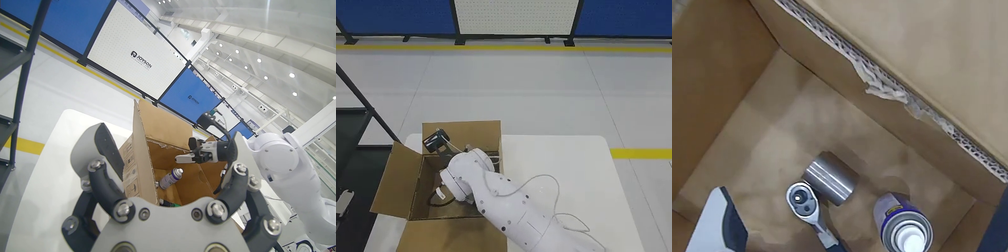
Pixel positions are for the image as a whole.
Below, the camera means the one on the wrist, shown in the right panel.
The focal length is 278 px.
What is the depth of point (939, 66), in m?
0.15
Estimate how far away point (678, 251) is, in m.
0.25
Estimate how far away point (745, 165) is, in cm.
30.0
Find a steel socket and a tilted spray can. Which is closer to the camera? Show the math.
Steel socket: at (831, 179), depth ~ 28.2 cm
Tilted spray can: at (905, 227), depth ~ 22.1 cm
Compare the depths: 22.1 < 28.2
Closer to the camera: tilted spray can
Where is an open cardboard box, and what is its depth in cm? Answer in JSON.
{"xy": [979, 28], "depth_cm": 14.2}
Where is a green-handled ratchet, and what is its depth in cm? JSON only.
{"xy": [833, 246], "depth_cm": 30.5}
